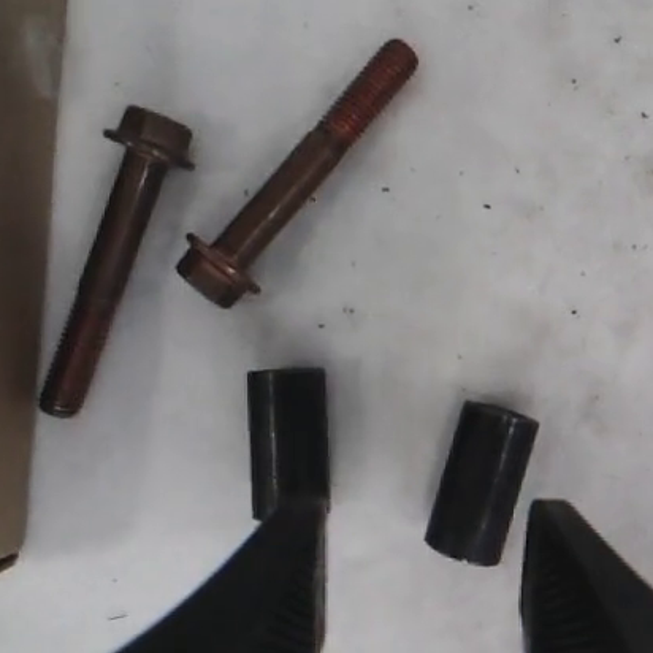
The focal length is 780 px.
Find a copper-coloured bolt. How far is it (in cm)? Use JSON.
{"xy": [216, 268], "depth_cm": 16.9}
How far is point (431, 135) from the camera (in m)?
0.182
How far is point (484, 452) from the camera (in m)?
0.166
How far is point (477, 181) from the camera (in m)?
0.182
